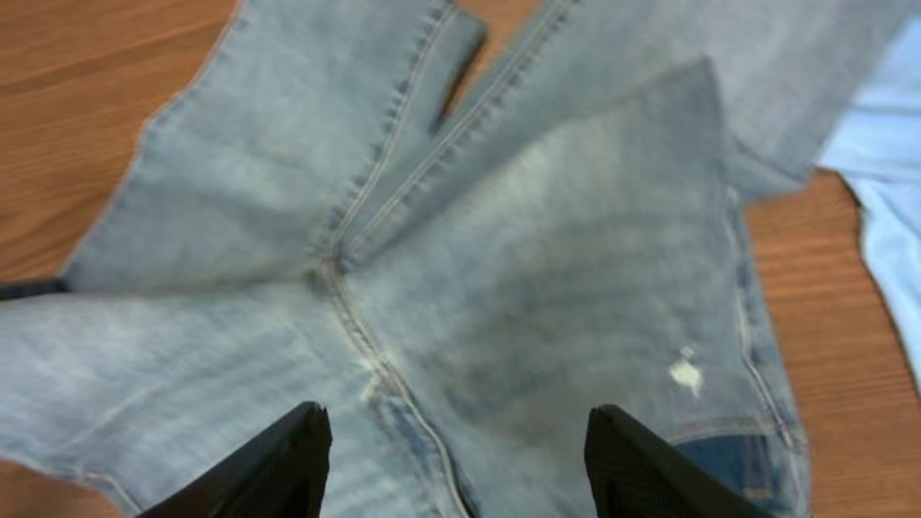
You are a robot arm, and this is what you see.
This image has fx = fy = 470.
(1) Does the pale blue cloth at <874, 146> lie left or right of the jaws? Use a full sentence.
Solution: Relative to the gripper, the pale blue cloth at <874, 146> is on the right.
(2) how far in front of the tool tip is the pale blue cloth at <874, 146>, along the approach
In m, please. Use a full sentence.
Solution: In the gripper's forward direction, the gap from the tips to the pale blue cloth at <874, 146> measures 0.189 metres.
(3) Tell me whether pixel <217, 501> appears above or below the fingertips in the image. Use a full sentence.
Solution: Pixel <217, 501> appears below the fingertips in the image.
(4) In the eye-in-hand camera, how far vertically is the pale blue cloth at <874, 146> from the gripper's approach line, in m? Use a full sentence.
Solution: Measured in the wrist cam image, the pale blue cloth at <874, 146>'s vertical distance from the end effector's aim line is 0.021 metres up.
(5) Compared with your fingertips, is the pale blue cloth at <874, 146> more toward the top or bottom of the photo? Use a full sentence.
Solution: The pale blue cloth at <874, 146> is nearer the top of the photo than the fingertips.
